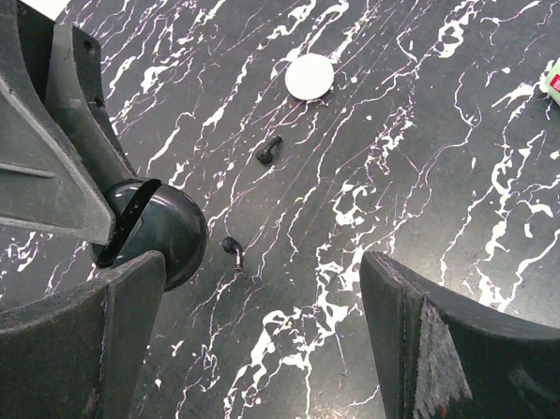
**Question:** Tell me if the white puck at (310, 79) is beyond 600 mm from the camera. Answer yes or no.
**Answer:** no

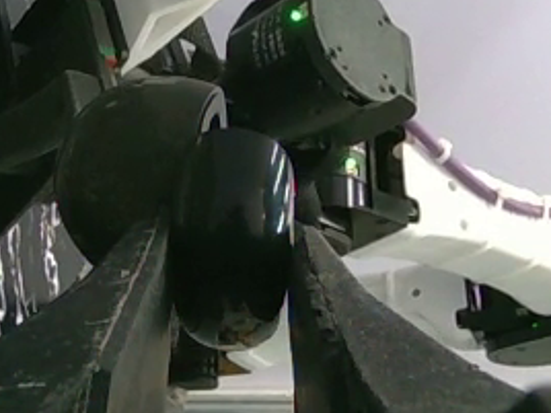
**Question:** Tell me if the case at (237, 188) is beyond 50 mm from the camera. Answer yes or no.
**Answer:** yes

